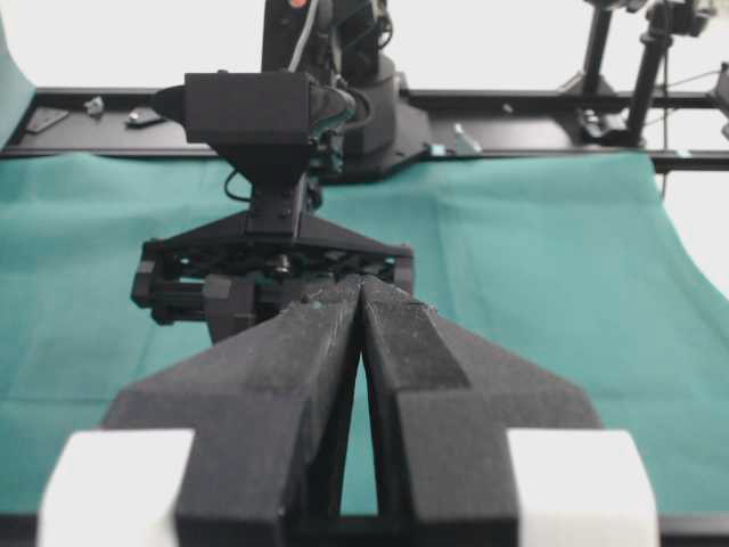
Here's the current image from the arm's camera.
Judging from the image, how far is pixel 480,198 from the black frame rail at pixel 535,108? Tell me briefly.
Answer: The distance from pixel 480,198 to the black frame rail at pixel 535,108 is 218 mm.
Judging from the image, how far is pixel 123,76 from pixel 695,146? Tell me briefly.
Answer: The distance from pixel 123,76 to pixel 695,146 is 653 mm.
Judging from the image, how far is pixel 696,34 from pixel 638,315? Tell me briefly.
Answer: The distance from pixel 696,34 to pixel 638,315 is 352 mm.
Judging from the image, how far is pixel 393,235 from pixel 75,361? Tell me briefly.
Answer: The distance from pixel 393,235 to pixel 75,361 is 269 mm.
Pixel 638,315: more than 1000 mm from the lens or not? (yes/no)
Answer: No.
